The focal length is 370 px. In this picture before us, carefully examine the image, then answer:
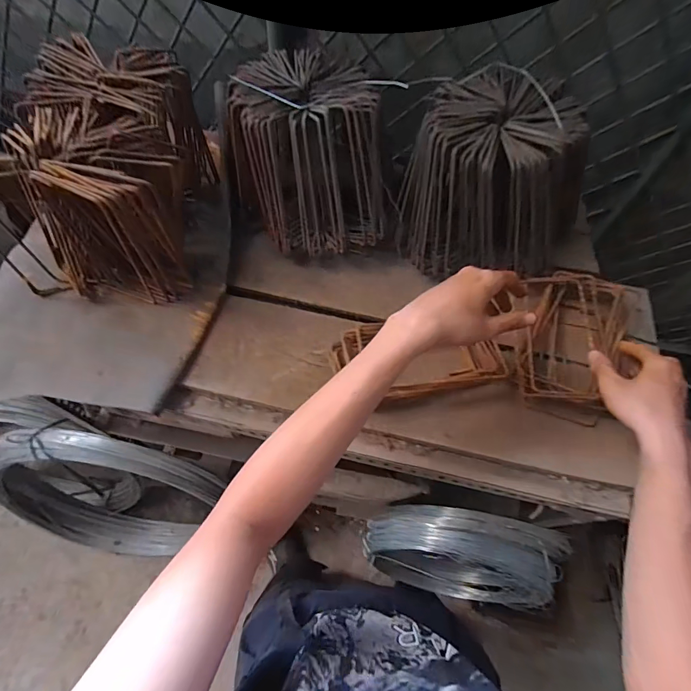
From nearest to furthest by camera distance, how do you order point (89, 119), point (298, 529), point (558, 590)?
1. point (89, 119)
2. point (558, 590)
3. point (298, 529)

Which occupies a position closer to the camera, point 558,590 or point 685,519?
point 685,519

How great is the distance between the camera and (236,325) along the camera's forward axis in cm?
55.6

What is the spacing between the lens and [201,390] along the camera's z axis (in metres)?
0.512

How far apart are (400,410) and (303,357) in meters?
0.159

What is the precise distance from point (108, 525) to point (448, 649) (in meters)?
1.319

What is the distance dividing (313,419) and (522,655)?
50.32 inches

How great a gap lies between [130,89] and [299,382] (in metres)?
0.476

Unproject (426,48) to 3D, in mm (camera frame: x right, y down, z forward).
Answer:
(158, -581, 728)

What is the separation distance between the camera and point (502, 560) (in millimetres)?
665

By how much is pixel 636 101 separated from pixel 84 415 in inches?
50.69

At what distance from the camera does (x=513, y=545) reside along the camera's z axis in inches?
25.73

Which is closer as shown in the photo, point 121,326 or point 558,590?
point 121,326

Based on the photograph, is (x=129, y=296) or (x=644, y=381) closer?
(x=644, y=381)

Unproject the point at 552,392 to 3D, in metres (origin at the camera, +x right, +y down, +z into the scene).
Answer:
(0.266, 0.060, 0.479)

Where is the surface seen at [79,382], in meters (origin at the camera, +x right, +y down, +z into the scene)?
(-0.359, 0.050, 0.504)

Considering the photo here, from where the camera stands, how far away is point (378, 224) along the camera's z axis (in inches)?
22.98

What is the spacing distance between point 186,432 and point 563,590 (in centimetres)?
113.1

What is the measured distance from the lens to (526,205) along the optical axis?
502mm

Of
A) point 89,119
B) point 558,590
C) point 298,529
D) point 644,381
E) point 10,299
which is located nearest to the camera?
point 644,381

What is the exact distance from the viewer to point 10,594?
50.07 inches

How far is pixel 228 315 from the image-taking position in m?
0.563

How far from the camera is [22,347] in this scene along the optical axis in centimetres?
52.0
